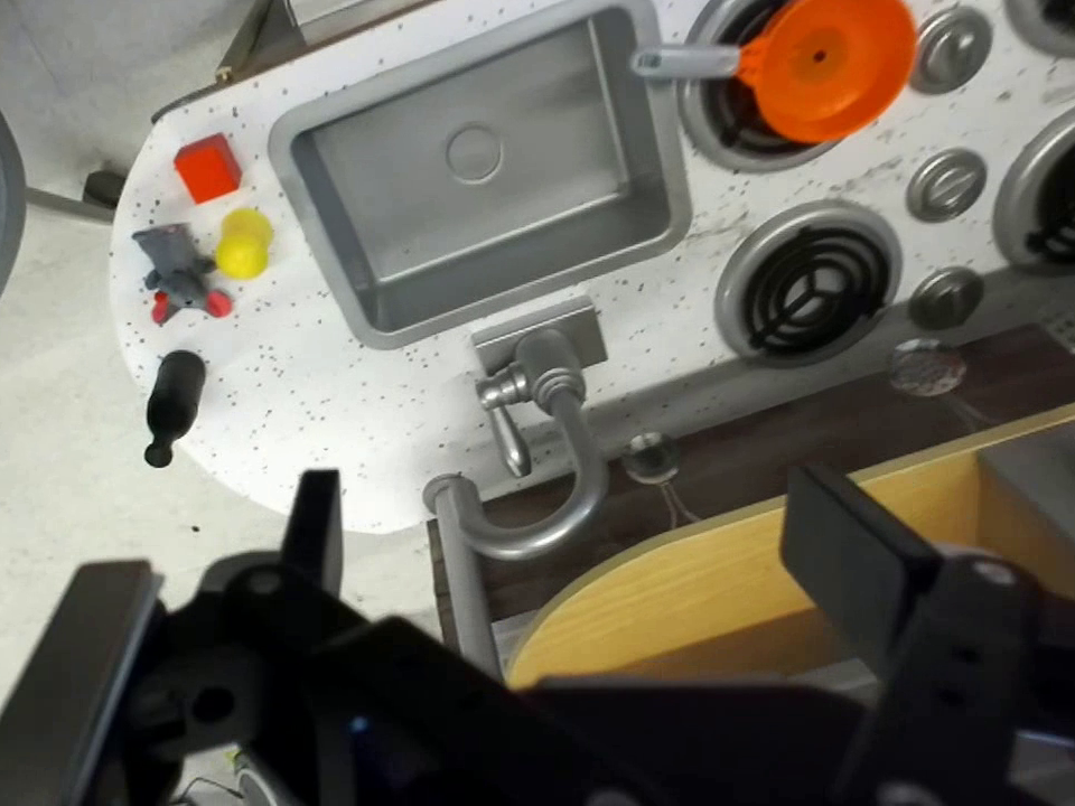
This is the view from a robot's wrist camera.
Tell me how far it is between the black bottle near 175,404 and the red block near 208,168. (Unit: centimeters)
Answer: The distance is about 15.4 cm.
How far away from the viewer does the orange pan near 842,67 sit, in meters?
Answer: I'd say 0.483 m.
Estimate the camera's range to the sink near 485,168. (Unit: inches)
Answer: 23.7 in, roughly.
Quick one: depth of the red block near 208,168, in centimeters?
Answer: The depth is 49.1 cm.
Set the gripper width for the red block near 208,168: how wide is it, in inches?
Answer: About 1.4 in across.
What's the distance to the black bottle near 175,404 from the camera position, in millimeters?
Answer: Roughly 540 mm from the viewpoint.
